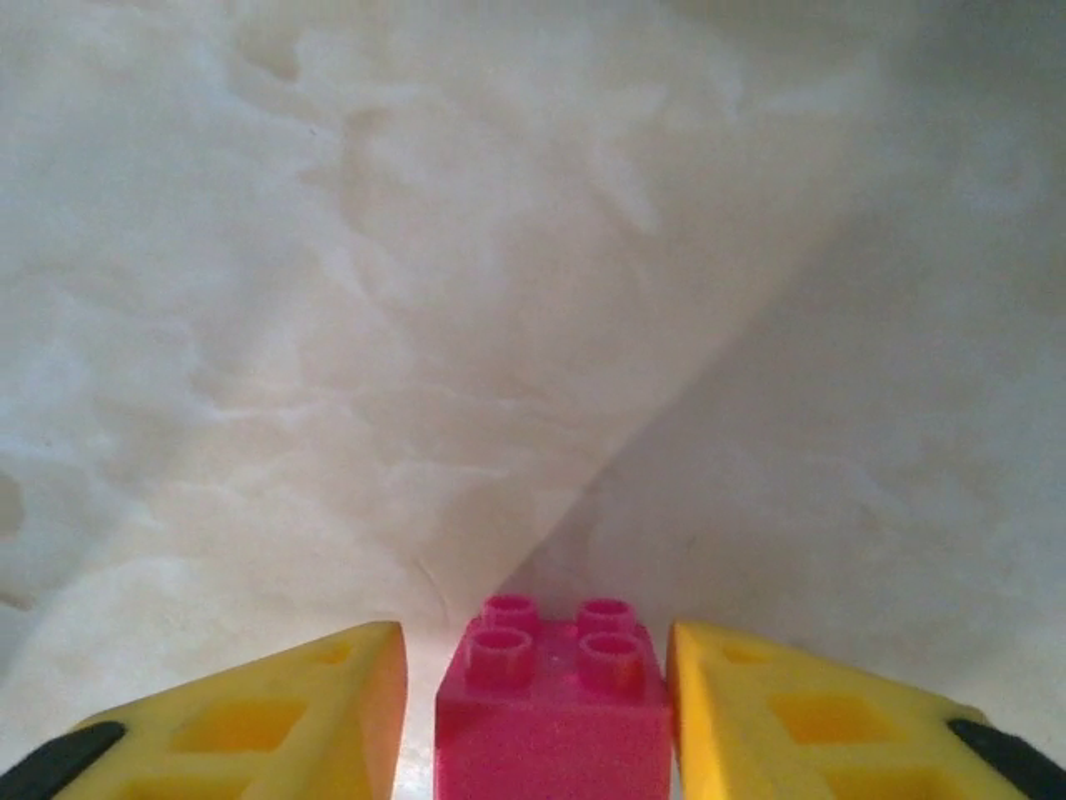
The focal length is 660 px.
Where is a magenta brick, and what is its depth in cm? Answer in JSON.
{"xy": [557, 707], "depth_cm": 8.5}
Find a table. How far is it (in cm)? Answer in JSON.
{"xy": [500, 250], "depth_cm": 11.6}
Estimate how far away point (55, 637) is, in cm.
12.2
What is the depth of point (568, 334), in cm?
11.6
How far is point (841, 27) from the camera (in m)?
0.112
